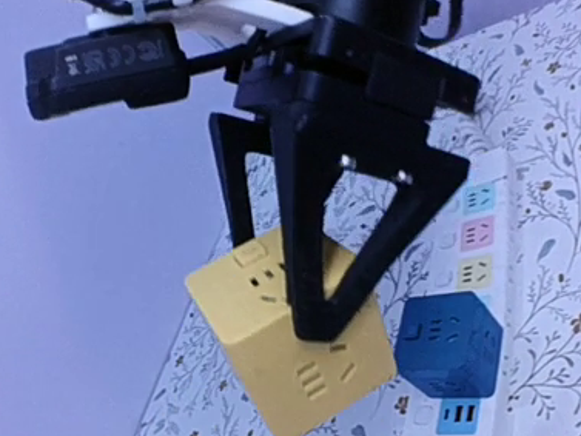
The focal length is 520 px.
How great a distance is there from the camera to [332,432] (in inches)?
18.39

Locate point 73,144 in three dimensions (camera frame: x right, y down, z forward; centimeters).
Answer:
(-31.5, -11.0, 71.7)

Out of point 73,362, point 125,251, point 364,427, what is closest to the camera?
point 364,427

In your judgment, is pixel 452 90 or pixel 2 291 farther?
pixel 2 291

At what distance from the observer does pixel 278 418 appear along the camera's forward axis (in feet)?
0.631

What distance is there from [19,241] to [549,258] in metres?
0.623

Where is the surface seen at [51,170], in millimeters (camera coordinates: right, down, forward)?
(-335, -70, 686)

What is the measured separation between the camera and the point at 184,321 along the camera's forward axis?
0.783 m

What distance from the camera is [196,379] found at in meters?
0.668

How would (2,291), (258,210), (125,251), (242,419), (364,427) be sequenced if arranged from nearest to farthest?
1. (364,427)
2. (242,419)
3. (2,291)
4. (125,251)
5. (258,210)

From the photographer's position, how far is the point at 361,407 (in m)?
0.463

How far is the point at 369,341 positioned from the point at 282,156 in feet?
0.268

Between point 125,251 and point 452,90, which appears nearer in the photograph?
point 452,90

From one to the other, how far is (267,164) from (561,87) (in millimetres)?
518

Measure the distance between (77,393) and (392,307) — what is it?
436 millimetres

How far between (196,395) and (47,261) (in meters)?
0.269

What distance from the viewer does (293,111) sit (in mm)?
150

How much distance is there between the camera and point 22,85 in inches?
26.55

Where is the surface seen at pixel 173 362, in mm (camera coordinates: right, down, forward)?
(-171, 211, 735)

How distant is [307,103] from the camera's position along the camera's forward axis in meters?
0.148

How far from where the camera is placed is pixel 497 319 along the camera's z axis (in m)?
0.370

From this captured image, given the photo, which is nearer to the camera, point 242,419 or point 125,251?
point 242,419

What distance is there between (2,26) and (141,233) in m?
0.383
